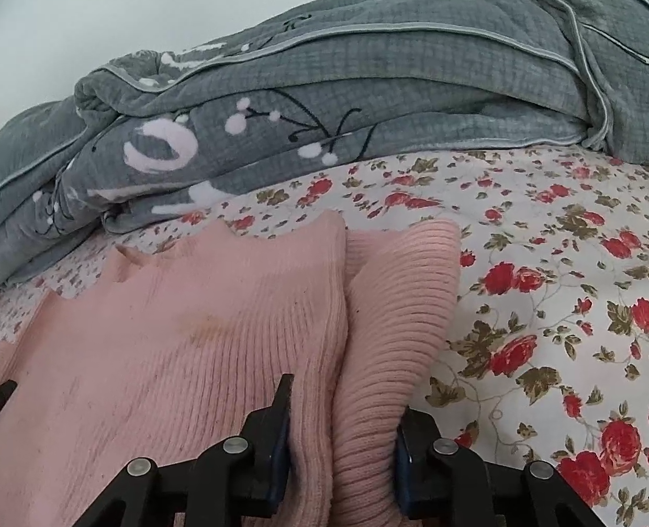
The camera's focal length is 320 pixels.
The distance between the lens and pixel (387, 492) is 3in.
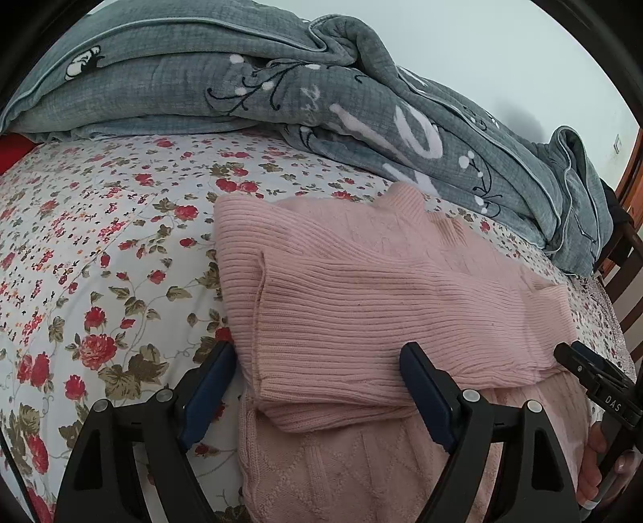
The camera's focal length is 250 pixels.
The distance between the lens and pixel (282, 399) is 3in.
